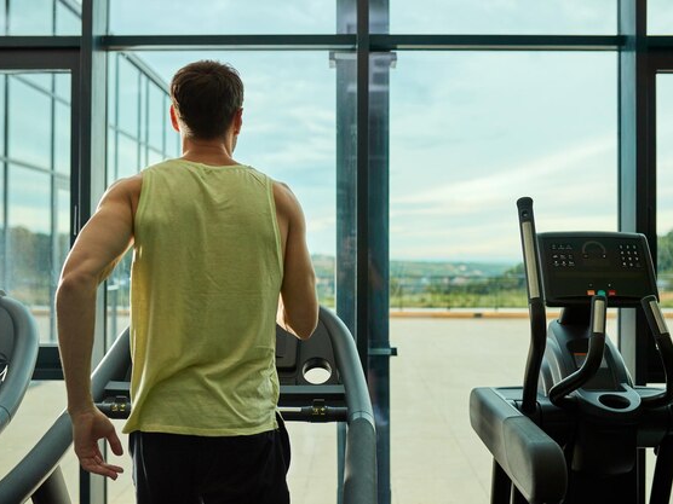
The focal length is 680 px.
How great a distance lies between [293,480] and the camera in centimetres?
291

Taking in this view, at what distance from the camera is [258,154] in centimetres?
302

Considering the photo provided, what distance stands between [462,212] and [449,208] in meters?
0.06

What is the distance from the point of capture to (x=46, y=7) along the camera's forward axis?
293 centimetres

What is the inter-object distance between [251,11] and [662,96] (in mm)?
1780

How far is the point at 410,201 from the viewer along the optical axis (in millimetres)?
2947

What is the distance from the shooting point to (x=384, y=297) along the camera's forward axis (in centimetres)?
288

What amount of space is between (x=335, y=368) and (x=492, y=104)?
1457 millimetres

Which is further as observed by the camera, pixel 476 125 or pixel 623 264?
pixel 476 125

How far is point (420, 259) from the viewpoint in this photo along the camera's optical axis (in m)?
2.95

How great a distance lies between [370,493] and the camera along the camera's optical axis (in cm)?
167

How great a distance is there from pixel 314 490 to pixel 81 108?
1849 millimetres

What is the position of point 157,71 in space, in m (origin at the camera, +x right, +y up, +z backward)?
(-0.78, 0.79, -2.98)

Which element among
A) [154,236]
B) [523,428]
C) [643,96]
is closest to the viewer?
[154,236]

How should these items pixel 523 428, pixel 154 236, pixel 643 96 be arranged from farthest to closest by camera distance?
pixel 643 96
pixel 523 428
pixel 154 236

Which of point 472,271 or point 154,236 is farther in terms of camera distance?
point 472,271

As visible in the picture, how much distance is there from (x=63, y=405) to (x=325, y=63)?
1.85 metres

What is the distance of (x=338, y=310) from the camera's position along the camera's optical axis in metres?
2.90

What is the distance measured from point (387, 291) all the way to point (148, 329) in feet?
5.55

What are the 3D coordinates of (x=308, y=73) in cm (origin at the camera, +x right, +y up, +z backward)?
(-12, 77, -293)

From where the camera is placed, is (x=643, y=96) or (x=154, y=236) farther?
(x=643, y=96)

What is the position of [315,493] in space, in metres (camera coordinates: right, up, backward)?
(-0.09, -1.02, -2.87)

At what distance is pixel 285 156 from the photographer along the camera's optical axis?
9.80ft
